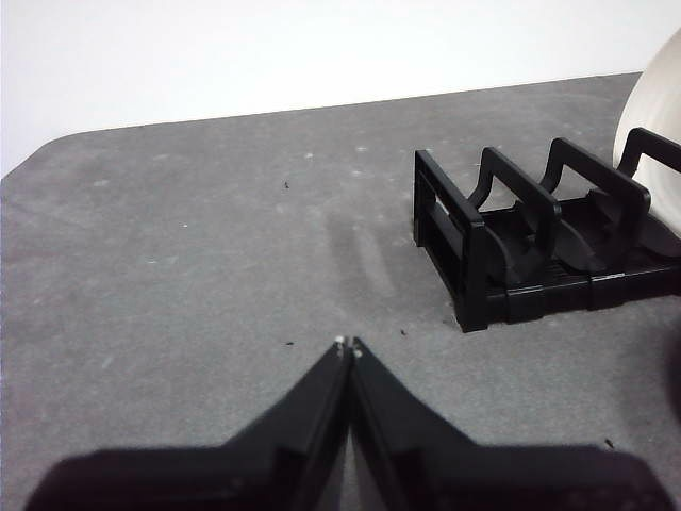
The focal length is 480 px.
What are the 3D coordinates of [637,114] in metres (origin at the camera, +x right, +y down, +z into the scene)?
(0.235, -0.115, 0.394)

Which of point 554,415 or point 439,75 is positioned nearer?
point 554,415

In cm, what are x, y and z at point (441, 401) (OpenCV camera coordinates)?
(5.0, 7.9, 26.1)

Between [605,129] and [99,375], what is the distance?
1.916 feet

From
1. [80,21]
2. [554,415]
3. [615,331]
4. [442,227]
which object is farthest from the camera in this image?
[80,21]

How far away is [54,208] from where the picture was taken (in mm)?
508

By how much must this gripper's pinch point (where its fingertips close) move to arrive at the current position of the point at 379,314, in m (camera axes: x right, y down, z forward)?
(0.021, 0.013, 0.192)

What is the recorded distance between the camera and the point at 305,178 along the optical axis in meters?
0.526

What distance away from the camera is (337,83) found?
741 millimetres

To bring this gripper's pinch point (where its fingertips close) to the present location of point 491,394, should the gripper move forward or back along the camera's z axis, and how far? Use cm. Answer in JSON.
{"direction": "forward", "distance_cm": 12.9}

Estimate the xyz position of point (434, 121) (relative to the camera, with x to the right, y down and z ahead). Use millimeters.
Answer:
(116, -181, 653)

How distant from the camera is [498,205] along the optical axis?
1.442 ft

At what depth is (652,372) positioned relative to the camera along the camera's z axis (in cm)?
26.6

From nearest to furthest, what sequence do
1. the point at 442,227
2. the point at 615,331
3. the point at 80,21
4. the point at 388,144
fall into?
the point at 615,331 < the point at 442,227 < the point at 388,144 < the point at 80,21

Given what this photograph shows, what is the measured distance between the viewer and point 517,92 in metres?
0.734

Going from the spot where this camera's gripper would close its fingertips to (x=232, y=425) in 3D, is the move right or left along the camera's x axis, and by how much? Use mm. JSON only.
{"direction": "left", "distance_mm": 62}

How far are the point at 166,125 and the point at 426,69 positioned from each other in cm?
40.3

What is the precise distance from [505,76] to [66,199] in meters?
0.641

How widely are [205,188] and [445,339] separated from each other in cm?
33.2

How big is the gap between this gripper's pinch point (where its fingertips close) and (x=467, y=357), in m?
0.172

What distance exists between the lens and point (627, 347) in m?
0.283

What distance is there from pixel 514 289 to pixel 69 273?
0.345 metres

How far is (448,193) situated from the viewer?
0.302 meters

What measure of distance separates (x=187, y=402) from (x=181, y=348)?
1.87 inches

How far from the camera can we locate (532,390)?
26.3cm

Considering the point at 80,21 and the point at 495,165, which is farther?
the point at 80,21

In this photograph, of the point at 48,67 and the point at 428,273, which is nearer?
the point at 428,273
